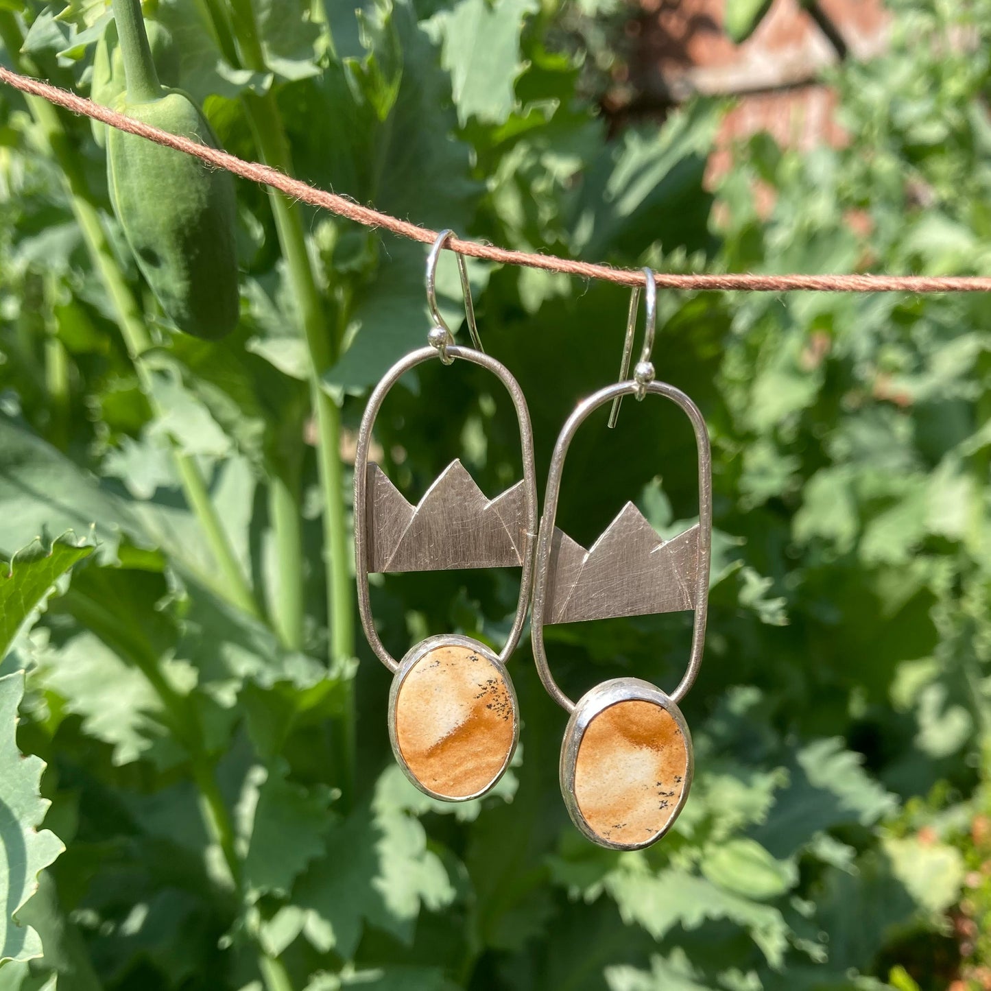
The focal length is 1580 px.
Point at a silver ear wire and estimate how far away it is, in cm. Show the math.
Location: (628, 344)
Opposite edges: (610, 429), (650, 269)
Span in pixels = √((650 − 610)² + (429 − 269)²) = 165 px
Actual span ≈ 1.7 cm
Distance = focal length × actual span ÷ span in pixels = 1580 × 1.7 ÷ 165 = 16.3 cm
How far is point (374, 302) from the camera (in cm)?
22.5
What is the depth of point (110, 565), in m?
0.219
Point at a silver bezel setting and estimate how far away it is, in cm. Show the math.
Location: (394, 697)
Opposite edges: (446, 634), (450, 800)
Span in pixels = √((450 − 446)² + (800 − 634)²) = 166 px
Actual span ≈ 1.8 cm
Distance = focal length × actual span ÷ span in pixels = 1580 × 1.8 ÷ 166 = 17.1 cm
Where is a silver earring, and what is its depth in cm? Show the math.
Location: (625, 581)
Opposite edges: (621, 848), (645, 269)
Span in pixels = √((645 − 621)² + (848 − 269)²) = 579 px
Actual span ≈ 6.3 cm
Distance = focal length × actual span ÷ span in pixels = 1580 × 6.3 ÷ 579 = 17.2 cm
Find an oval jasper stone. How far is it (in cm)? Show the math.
Location: (456, 721)
Opposite edges: (454, 644), (458, 797)
Span in pixels = √((458 − 454)² + (797 − 644)²) = 153 px
Actual span ≈ 1.7 cm
Distance = focal length × actual span ÷ span in pixels = 1580 × 1.7 ÷ 153 = 17.6 cm
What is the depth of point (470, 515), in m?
0.172
